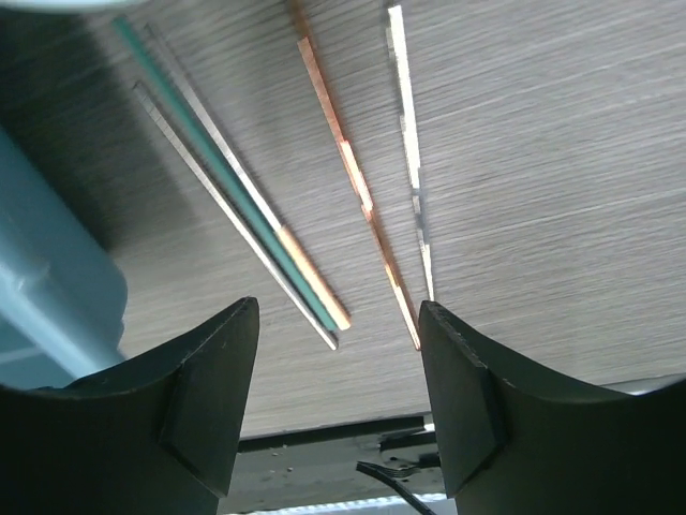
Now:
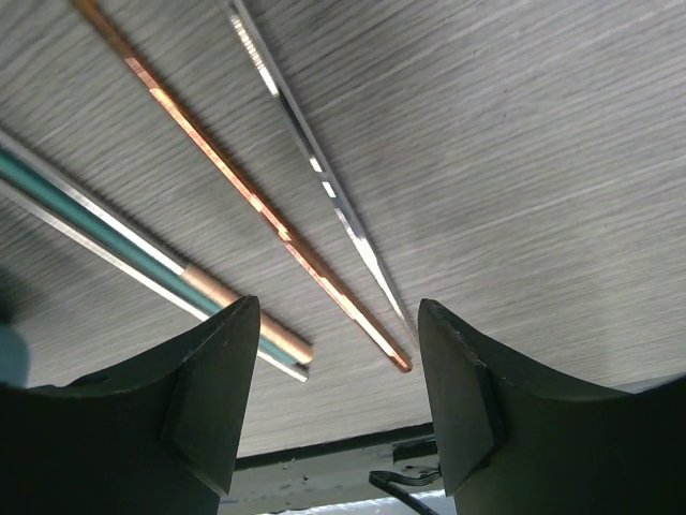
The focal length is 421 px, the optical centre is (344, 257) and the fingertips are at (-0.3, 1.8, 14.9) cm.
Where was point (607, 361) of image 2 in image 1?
[574, 362]
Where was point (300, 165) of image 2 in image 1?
[398, 158]
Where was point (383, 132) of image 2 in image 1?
[459, 145]
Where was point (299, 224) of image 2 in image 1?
[379, 204]
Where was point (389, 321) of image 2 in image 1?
[420, 300]
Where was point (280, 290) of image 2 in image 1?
[343, 259]
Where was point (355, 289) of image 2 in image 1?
[402, 266]
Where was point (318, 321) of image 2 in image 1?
[363, 293]
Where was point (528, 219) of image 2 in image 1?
[539, 226]
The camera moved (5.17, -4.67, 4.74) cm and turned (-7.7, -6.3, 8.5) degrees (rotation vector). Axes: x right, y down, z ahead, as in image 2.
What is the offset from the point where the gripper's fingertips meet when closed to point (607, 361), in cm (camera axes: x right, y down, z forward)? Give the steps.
Match in image 1: (574, 362)
Lens distortion: small
Without the rotation = (574, 362) rotated by (7.7, 6.3, -8.5) degrees = (643, 269)
Parallax in y = 269 - 361 = -92 px
Pixels from centre = 269 - 257 = 12 px
Depth = (focal length · move down - pixels from centre · move ahead) / parallax = (421 · (-4.67) - 12 · 4.74) / (-92) = (-1966.07 - 56.88) / (-92) = -2022.95 / (-92) = 22.0 cm
Right of the camera ≈ 13.9 cm
Down from the camera ≈ 5.5 cm
From the fingertips = (right, down, depth) - fingertips = (13.9, 5.5, 22.0) - (-0.3, 1.8, 14.9) = (14.2, 3.7, 7.1) cm
Between the fingers? no
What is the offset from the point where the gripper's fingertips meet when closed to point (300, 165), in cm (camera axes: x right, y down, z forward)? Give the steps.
Match in image 1: (398, 158)
Lens distortion: small
Without the rotation = (398, 158) rotated by (7.7, 6.3, -8.5) degrees = (429, 83)
Parallax in x = 429 - 300 = 129 px
Pixels from centre = 429 - 344 = 85 px
Depth = (focal length · move right - pixels from centre · move ahead) / parallax = (421 · 5.17 - 85 · 4.74) / 129 = (2176.57 - 402.9) / 129 = 1773.67 / 129 = 13.7 cm
Right of the camera = (x - centre x) · depth / focal length = (300 - 344) · 13.7 / 421 = -1.4 cm
Down from the camera = (y - centre y) · depth / focal length = (165 - 257) · 13.7 / 421 = -3.0 cm
From the fingertips = (right, down, depth) - fingertips = (-1.4, -3.0, 13.7) - (-0.3, 1.8, 14.9) = (-1.1, -4.8, -1.2) cm
Between the fingers? no
